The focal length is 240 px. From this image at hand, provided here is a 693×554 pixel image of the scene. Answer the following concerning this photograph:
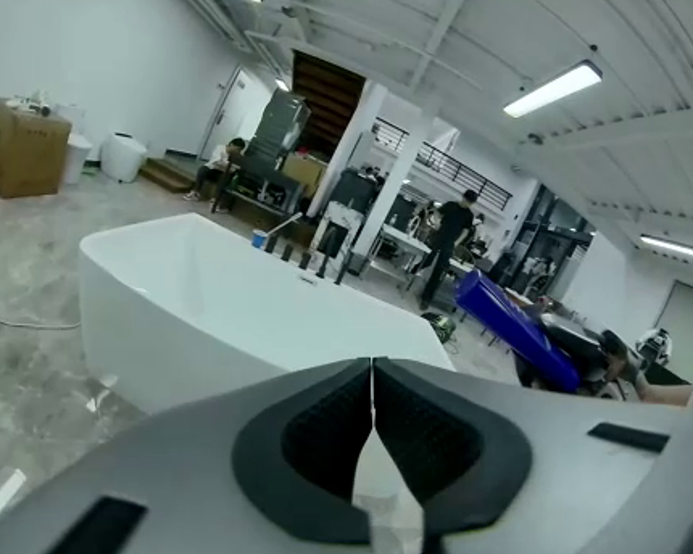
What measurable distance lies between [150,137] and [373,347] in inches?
163.05

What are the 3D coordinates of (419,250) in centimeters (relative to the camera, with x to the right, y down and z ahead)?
(99.2, -34.9, 319.2)

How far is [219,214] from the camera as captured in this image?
299.5 cm

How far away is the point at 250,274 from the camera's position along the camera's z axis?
122.6 cm

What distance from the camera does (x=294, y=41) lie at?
244.1 cm

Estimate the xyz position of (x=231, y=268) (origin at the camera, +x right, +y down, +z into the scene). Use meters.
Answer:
(-0.595, -0.035, 1.216)

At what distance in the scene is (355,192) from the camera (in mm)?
3407

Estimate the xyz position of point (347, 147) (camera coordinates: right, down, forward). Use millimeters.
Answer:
(-13, -2054, 3523)

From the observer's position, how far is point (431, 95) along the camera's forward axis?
8.626 ft

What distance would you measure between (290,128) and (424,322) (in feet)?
10.846

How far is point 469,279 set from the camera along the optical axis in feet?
0.725

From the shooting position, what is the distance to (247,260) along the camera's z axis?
1216mm

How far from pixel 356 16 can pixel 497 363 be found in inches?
171.97

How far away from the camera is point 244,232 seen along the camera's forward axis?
2.925 meters

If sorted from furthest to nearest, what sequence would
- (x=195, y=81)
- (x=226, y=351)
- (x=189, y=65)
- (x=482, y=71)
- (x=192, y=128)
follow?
1. (x=192, y=128)
2. (x=195, y=81)
3. (x=189, y=65)
4. (x=482, y=71)
5. (x=226, y=351)

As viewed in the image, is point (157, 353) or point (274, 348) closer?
point (157, 353)

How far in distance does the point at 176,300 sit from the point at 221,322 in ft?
0.839

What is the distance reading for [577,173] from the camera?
2449mm

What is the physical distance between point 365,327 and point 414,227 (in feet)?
8.261

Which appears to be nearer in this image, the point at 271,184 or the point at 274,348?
the point at 274,348

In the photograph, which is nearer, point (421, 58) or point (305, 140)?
point (421, 58)

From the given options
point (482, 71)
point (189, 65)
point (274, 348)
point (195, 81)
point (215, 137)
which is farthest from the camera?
point (215, 137)

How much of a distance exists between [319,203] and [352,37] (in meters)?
2.352
